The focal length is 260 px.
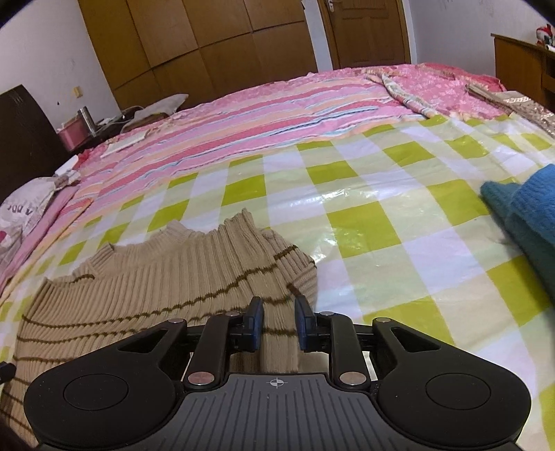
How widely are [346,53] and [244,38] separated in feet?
3.697

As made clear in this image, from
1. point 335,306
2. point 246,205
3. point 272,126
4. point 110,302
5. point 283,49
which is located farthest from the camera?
point 283,49

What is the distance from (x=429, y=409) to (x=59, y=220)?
840 millimetres

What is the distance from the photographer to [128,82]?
1591 mm

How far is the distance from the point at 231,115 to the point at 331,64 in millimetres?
2113

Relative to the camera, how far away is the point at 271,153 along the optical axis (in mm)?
397

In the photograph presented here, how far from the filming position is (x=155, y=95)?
172.5 cm

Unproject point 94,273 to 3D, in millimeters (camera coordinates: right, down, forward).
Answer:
(-236, 44, 270)

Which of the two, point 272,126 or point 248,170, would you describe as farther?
point 272,126

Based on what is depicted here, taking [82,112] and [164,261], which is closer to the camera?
[164,261]

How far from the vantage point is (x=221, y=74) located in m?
1.695

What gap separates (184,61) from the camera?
5.152 ft

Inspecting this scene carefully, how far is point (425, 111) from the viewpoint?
392 millimetres

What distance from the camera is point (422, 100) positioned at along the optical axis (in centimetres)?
43.3

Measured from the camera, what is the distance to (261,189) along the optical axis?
1.030ft

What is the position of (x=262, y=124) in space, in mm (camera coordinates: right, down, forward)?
(-35, -253, 530)

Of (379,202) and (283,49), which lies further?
(283,49)

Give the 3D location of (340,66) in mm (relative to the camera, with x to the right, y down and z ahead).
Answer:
(635, -1747, 2142)

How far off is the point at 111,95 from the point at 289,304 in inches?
94.76

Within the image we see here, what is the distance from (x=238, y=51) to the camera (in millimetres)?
1585

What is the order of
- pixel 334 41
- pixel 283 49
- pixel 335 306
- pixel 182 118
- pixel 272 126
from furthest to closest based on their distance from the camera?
pixel 334 41 > pixel 283 49 > pixel 182 118 > pixel 272 126 > pixel 335 306

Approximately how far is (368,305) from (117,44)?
7.894 feet

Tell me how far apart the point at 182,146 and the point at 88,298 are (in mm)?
449
